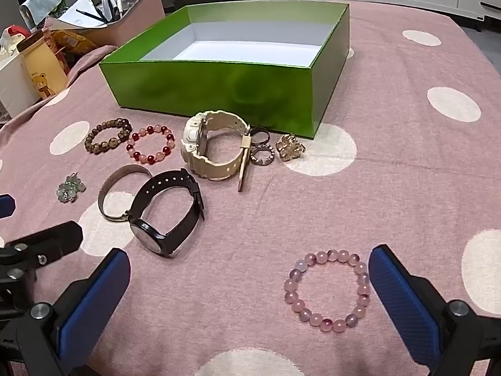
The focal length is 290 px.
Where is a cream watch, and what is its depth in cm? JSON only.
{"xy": [204, 122], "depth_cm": 25.7}
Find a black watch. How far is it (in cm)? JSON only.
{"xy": [150, 237], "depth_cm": 18.3}
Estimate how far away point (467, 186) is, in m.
0.194
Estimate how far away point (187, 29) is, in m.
0.448
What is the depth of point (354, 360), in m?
0.132
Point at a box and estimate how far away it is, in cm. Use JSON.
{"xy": [284, 87], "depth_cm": 23.0}
